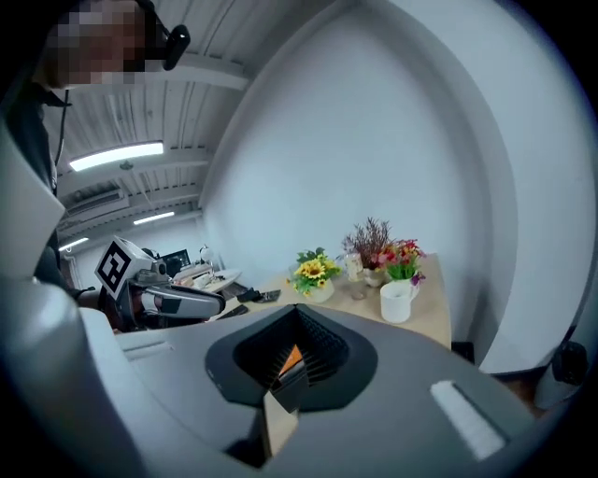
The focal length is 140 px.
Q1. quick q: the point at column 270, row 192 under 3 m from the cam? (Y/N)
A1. Y

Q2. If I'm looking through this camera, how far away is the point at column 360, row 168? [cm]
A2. 76.7 cm

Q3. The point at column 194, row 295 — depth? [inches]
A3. 6.1 in

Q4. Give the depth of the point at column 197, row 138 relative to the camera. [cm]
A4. 189.2 cm

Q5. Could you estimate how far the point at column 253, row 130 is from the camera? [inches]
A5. 52.5 in

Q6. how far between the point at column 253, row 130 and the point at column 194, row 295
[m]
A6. 1.784 m

